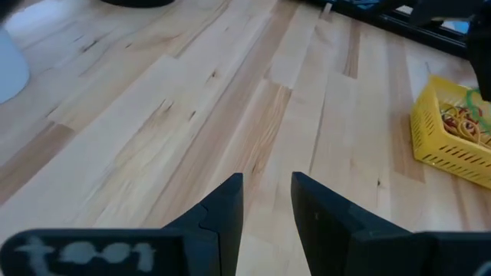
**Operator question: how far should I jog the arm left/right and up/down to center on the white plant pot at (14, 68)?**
Left by 237 millimeters, then up by 40 millimeters

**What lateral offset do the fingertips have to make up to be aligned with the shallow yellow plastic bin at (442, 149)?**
Right by 202 millimeters

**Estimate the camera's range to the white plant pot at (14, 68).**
239 millimeters

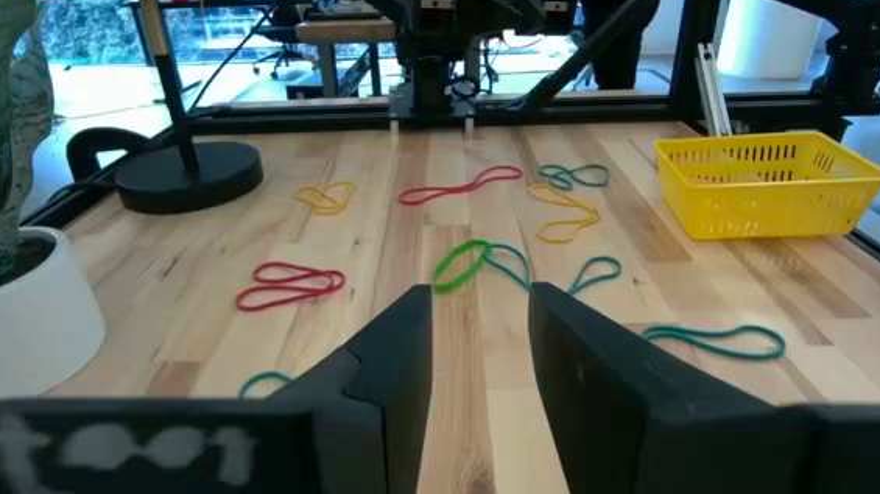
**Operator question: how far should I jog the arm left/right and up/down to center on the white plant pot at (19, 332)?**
Left by 251 millimeters, then down by 103 millimeters

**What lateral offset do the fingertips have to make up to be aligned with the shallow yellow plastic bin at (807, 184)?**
Right by 276 millimeters

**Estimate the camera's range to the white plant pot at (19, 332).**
285 millimeters

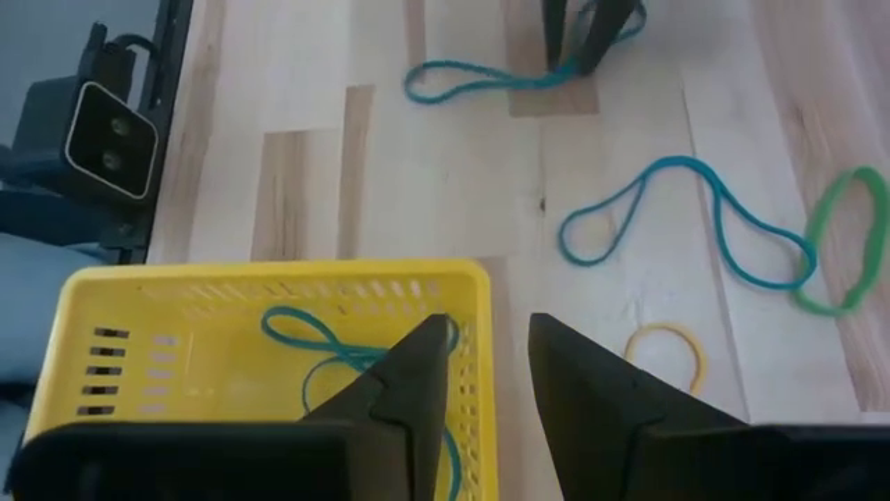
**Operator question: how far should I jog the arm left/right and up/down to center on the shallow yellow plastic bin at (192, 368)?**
Left by 125 millimeters, then down by 63 millimeters

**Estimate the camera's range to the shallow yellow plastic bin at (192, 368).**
201 millimeters

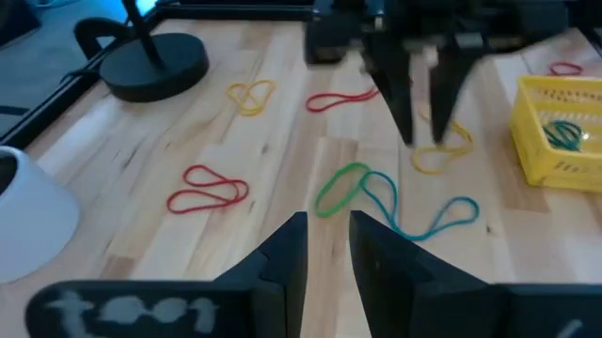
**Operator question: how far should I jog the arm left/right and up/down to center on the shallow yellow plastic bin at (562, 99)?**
Right by 260 millimeters, then up by 20 millimeters

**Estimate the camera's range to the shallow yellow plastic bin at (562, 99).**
314 millimeters

